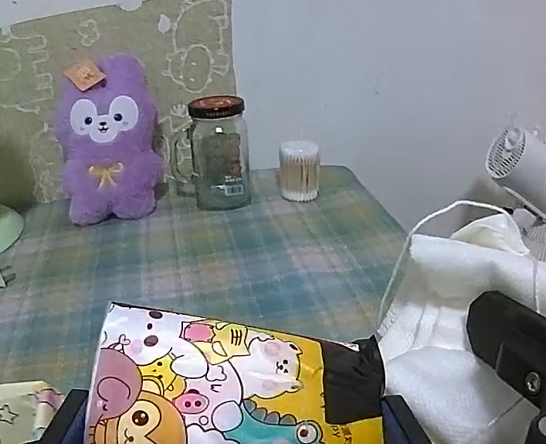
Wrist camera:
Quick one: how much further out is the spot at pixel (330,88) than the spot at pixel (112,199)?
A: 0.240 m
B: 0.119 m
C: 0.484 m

B

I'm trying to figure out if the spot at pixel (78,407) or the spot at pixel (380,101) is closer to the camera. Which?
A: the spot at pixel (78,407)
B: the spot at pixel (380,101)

A

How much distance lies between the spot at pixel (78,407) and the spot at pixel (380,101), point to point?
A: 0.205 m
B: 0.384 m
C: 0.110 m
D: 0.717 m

D

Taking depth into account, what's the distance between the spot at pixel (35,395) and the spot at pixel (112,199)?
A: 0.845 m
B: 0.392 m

B

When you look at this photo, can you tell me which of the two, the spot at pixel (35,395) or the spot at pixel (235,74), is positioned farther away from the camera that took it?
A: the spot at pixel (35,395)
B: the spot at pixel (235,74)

B

